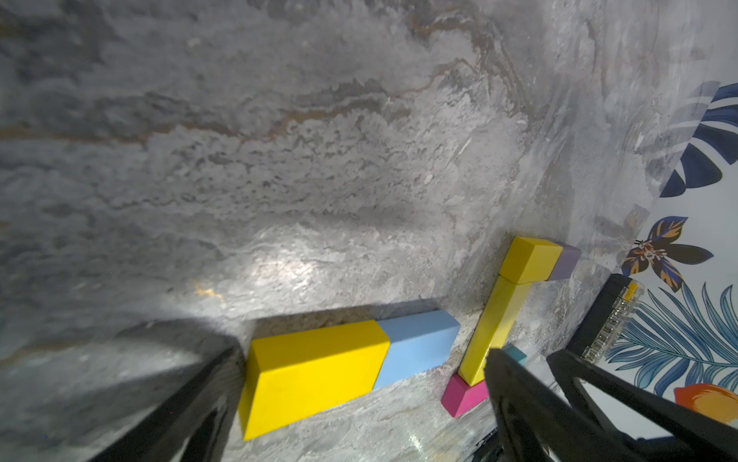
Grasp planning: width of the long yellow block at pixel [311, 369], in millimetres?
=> 36
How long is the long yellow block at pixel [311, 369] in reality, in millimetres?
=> 63
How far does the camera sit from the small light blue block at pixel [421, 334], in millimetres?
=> 136
